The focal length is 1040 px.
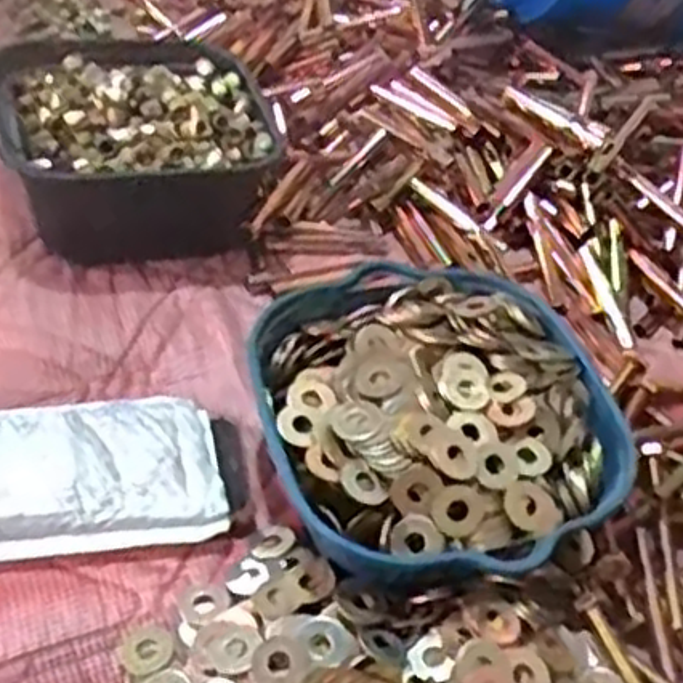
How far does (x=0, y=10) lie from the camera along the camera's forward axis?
891 millimetres

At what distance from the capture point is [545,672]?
1.569 feet

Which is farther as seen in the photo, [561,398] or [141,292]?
[141,292]

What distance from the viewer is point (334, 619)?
1.598 ft

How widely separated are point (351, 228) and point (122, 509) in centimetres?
29.0

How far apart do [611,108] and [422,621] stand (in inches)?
17.77

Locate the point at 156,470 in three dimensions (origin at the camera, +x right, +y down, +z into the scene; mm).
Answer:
(-95, 67, 542)

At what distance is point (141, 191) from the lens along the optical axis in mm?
626

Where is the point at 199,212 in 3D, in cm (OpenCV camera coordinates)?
(-8.8, -8.1, 65.9)

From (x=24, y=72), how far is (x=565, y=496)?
44.2 cm

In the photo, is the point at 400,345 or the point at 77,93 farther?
the point at 77,93

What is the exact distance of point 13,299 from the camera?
638mm

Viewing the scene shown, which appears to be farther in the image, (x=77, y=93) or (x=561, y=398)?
(x=77, y=93)

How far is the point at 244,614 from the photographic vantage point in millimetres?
499

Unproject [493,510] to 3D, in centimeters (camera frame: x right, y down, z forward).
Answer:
(7.4, 8.2, 49.9)

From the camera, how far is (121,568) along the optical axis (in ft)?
1.70

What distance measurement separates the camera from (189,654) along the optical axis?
1.600ft

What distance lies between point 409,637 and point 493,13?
0.55 metres

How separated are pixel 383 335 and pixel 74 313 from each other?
0.633 ft

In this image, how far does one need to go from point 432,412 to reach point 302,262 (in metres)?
0.23

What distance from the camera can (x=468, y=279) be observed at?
2.044ft
